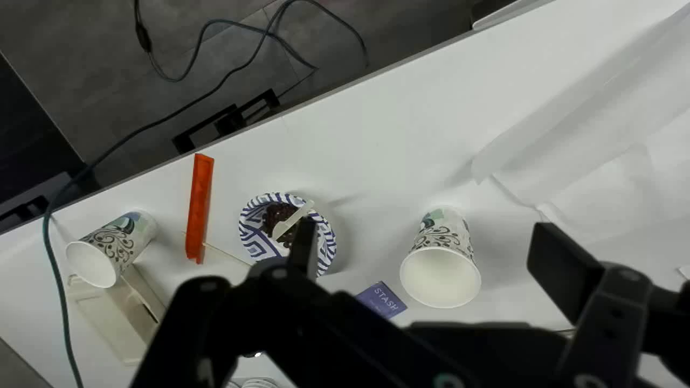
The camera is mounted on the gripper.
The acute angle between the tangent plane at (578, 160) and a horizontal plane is 4 degrees.
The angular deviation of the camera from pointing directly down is 33 degrees.
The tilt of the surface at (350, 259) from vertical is 90 degrees.
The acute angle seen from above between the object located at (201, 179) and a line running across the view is 74 degrees.
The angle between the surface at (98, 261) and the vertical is 87 degrees.
